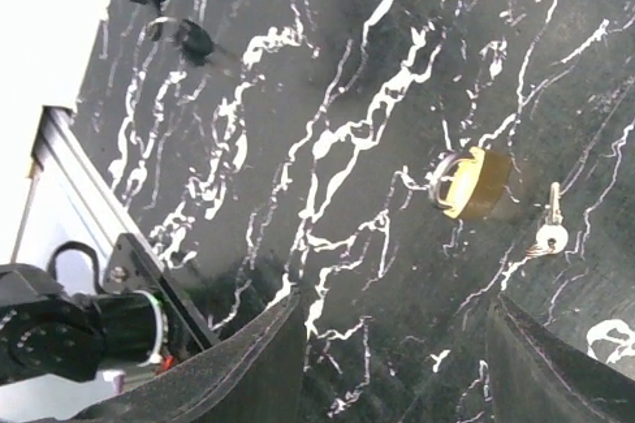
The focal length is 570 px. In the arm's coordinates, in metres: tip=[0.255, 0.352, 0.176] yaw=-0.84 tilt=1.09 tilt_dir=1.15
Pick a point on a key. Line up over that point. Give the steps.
Key: pixel (552, 238)
Where the gripper would land: (581, 288)
Offset right in the image ≈ -0.012 m
Offset up in the image ≈ 0.024 m
Image right, in the arm's axes = (cos(yaw), sin(yaw)) = (cos(-0.84), sin(-0.84)) = (0.667, -0.745)
Image up, in the arm's axes = (-sin(yaw), cos(yaw)) = (0.745, 0.667)
Move = offset right * image right + offset up * image up = -0.012 * (0.667, -0.745) + 0.024 * (0.745, 0.667) = (0.010, 0.025) m
Target = tip + move = (0.255, 0.352) + (0.010, 0.025) = (0.265, 0.377) m
Distance to move = sqrt(0.010^2 + 0.025^2) = 0.027 m
Lined up before moving (within 0.02 m)? 0.027 >= 0.02, so no
